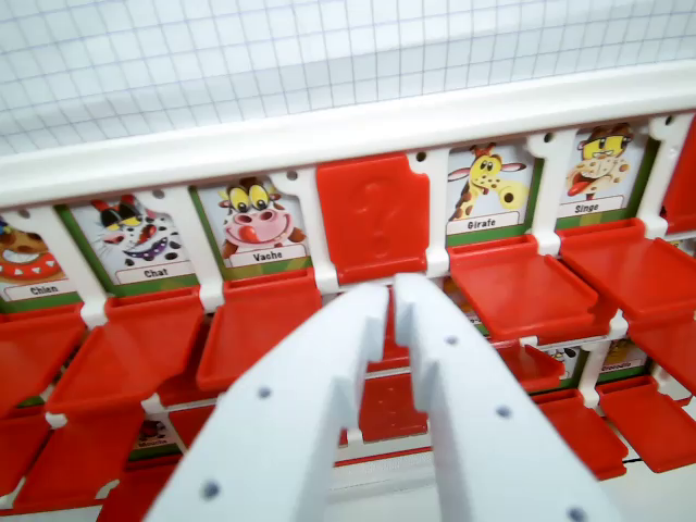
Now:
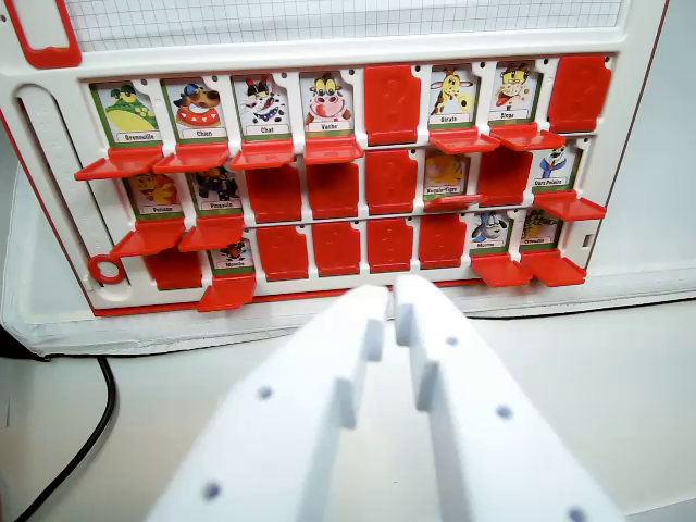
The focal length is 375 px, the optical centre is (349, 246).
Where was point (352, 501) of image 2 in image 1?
out of view
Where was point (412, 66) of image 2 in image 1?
[411, 156]
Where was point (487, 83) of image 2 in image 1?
[557, 167]
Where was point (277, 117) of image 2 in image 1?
[170, 253]
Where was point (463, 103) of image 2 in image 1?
[508, 198]
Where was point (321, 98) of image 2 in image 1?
[244, 216]
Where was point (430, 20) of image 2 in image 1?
[442, 66]
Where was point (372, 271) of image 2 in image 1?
[366, 440]
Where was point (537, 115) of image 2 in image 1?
[644, 208]
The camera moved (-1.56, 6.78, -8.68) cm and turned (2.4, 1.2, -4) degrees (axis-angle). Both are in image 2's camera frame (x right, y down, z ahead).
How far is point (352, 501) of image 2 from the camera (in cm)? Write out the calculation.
Same point in image 1: out of view, so can't triangulate
Estimated depth ≈ 21.0 cm
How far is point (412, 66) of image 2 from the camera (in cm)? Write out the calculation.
Same point in image 1: (411, 156)
Lens distortion: small
Without the rotation = (411, 156) rotated by (-2.4, -1.2, 4) degrees = (408, 177)
Shift in y = 177 - 66 = 111 px
Pixels from centre = 177 - 246 = -69 px
Depth = (focal length · move down - pixels from centre · move ahead) / shift = (375 · 6.78 - (-69) · (-8.68)) / 111 = (2542.5 - 598.92) / 111 = 1943.58 / 111 = 17.5 cm
